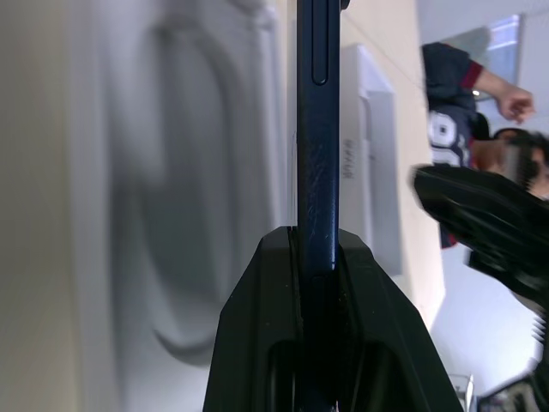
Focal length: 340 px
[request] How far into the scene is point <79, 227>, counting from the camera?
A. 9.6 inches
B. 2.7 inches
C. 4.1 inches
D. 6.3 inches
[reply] C. 4.1 inches
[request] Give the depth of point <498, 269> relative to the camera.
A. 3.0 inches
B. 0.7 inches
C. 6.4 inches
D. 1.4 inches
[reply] C. 6.4 inches
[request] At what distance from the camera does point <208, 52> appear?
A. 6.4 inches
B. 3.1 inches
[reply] A. 6.4 inches
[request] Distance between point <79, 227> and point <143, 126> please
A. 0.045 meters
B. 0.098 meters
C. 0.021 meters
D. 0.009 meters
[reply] A. 0.045 meters
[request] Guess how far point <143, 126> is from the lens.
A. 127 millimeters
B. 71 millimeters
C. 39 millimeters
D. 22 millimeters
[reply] A. 127 millimeters
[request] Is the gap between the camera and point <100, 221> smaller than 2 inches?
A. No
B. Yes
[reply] A. No
